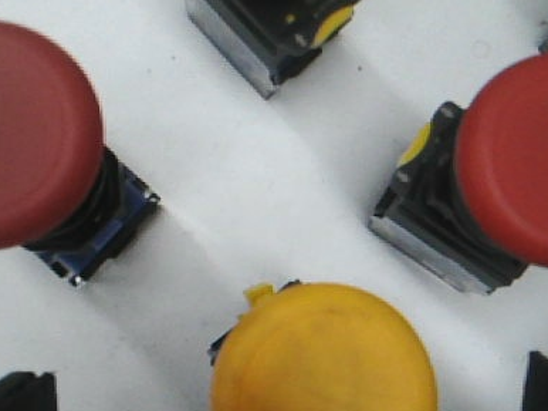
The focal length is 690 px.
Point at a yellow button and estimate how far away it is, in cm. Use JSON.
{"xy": [324, 384], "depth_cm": 11.4}
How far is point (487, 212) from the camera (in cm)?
12.1
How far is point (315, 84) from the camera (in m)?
0.20
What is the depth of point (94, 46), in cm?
19.2
